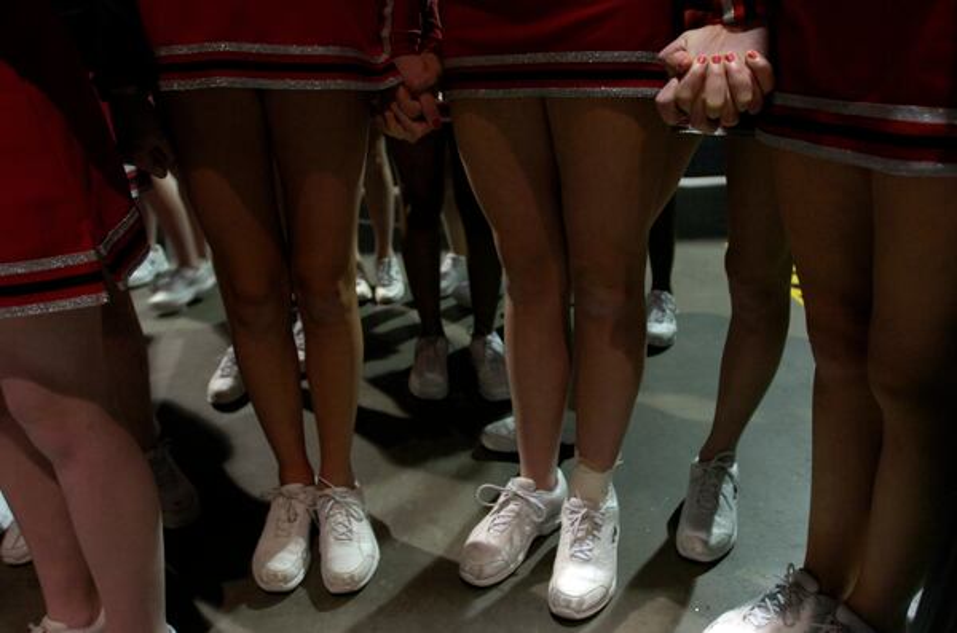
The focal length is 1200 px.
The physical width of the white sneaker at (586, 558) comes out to 0.1 m.
